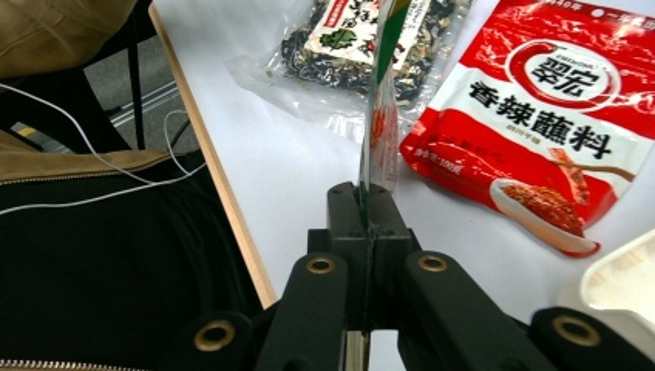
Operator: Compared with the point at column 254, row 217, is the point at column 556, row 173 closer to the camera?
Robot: Yep
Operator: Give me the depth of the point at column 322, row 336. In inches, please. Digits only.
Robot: 2.1
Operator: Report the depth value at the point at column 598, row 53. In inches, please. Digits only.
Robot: 10.9
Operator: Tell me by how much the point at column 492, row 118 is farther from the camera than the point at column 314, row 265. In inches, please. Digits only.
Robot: 7.5
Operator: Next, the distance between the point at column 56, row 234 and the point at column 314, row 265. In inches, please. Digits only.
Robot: 10.9
